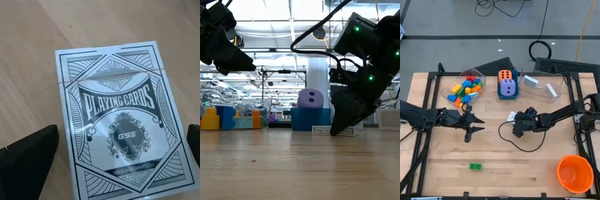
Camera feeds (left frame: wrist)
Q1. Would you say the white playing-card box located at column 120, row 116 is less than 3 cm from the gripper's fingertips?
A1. yes

